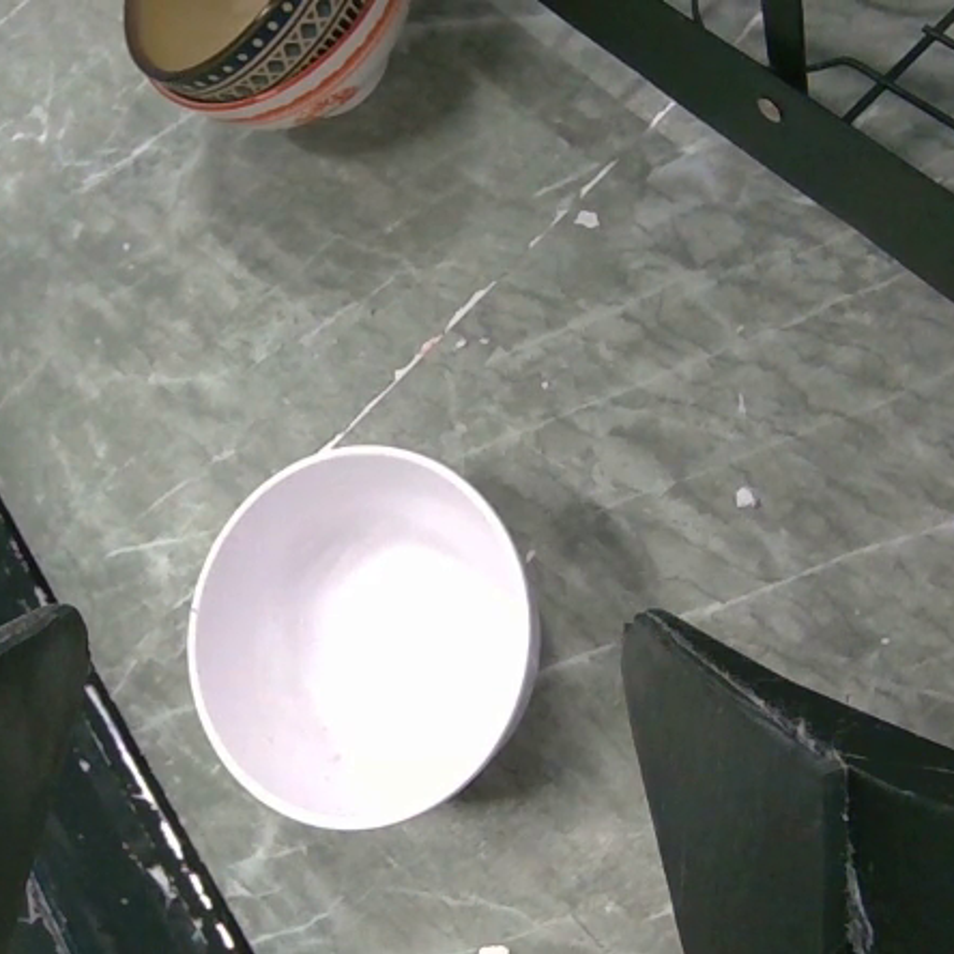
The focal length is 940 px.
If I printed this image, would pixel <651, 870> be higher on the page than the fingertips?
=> no
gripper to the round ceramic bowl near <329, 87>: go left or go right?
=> left
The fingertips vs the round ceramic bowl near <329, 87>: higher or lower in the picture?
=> lower
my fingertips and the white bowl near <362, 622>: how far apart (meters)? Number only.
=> 0.172
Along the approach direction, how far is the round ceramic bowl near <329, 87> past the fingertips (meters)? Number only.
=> 0.240
